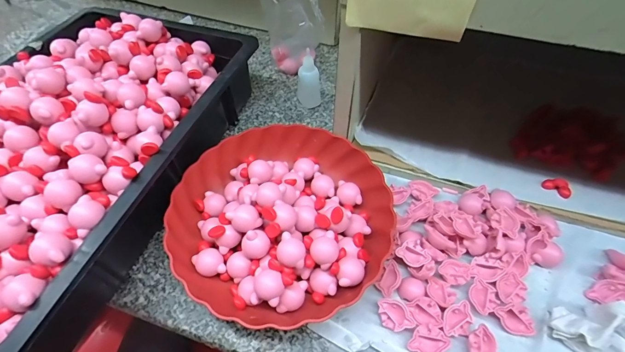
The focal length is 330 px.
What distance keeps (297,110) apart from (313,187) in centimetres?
16.8

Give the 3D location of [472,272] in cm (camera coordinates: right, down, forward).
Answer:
(17.4, 10.4, 35.8)

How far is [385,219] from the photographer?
36.3 centimetres

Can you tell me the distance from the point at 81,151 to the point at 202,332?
21.8 centimetres

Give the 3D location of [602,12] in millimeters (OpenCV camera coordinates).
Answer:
(191, -108, 218)

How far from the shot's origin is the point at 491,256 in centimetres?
35.6

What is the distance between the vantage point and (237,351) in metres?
0.323

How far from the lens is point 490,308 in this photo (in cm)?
32.9

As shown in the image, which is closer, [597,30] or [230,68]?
[597,30]

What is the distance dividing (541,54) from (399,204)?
211 mm

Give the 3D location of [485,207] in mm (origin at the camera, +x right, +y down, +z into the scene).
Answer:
(207, 37, 395)

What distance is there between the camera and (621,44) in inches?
8.87

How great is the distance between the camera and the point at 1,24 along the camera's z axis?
69.4 centimetres

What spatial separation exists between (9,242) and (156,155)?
14.0 centimetres

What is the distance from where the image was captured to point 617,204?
387mm

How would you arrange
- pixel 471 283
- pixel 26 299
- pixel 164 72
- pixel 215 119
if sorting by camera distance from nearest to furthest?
pixel 26 299 < pixel 471 283 < pixel 164 72 < pixel 215 119

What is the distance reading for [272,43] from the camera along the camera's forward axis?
559 millimetres

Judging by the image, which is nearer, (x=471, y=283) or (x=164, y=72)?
(x=471, y=283)

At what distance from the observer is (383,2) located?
0.271m

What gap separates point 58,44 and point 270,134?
32.1 cm

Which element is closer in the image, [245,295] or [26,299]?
[26,299]

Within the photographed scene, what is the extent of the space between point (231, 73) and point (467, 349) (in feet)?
1.321

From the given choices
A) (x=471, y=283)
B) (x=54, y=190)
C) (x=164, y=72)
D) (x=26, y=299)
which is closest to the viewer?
(x=26, y=299)
